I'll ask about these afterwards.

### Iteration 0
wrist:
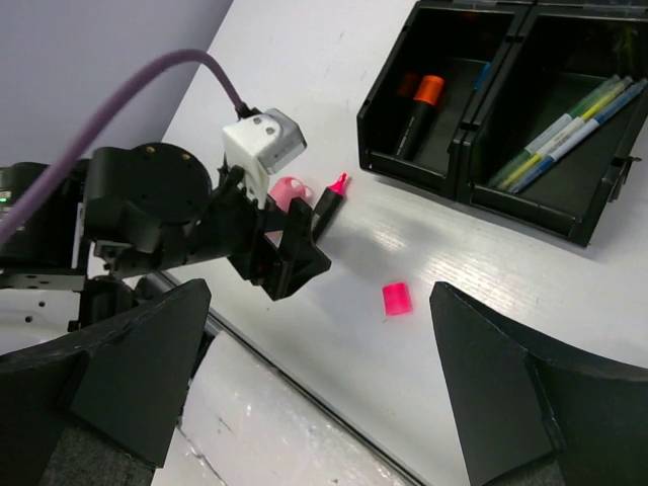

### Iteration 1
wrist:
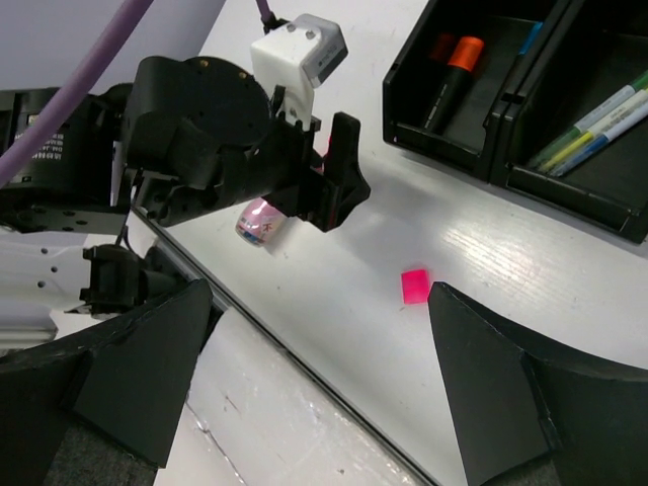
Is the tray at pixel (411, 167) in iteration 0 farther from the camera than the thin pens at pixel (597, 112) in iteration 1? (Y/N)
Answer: Y.
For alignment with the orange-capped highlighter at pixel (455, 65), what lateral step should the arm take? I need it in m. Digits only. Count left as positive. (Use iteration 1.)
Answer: -0.127
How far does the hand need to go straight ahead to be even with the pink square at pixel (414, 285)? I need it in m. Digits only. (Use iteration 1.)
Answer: 0.131
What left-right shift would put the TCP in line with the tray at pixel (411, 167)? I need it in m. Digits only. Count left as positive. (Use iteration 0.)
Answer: -0.083
